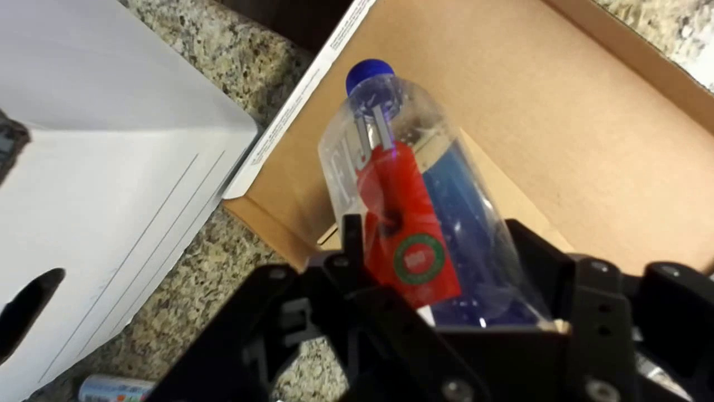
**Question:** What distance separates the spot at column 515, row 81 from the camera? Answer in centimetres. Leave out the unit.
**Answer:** 36.4

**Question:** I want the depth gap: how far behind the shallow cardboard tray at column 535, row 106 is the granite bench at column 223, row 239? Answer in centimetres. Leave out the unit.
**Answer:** 7.3

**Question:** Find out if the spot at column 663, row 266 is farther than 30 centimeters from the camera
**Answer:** no

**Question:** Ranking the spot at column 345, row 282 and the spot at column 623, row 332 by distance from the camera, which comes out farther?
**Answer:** spot at column 345, row 282

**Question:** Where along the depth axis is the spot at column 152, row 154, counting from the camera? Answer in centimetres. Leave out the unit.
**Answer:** 25.0

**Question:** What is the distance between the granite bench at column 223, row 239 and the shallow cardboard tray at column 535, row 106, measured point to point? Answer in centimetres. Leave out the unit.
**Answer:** 33.5

